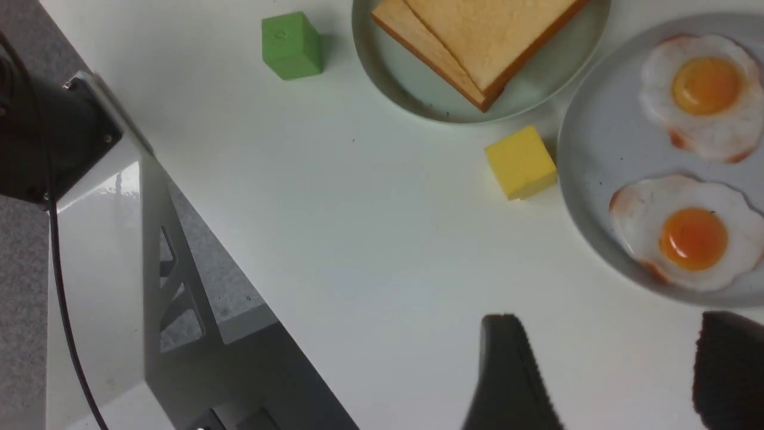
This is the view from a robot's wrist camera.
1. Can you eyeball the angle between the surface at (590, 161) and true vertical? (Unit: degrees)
87 deg
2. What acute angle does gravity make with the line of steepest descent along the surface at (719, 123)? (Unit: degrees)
89 deg
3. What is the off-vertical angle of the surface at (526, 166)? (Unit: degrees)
90 deg
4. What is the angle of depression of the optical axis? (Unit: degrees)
70 deg
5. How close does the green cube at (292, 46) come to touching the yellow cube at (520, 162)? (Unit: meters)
0.156 meters
